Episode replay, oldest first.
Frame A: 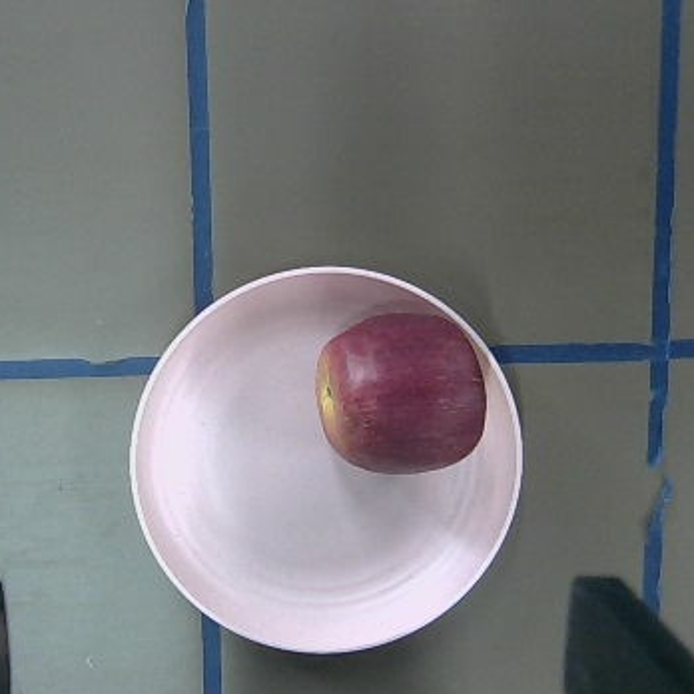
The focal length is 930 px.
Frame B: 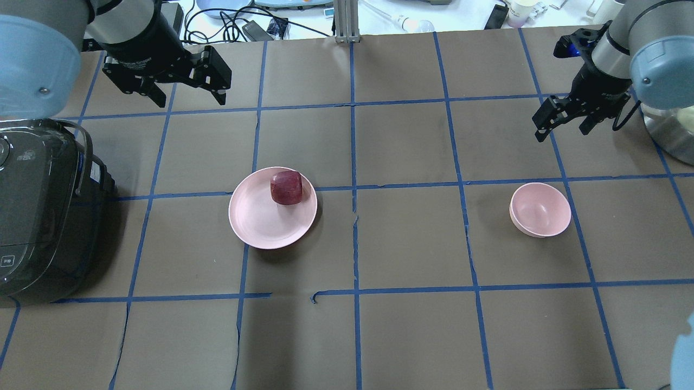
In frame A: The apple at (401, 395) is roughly 0.08 metres across.
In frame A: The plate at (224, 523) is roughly 0.20 metres across.
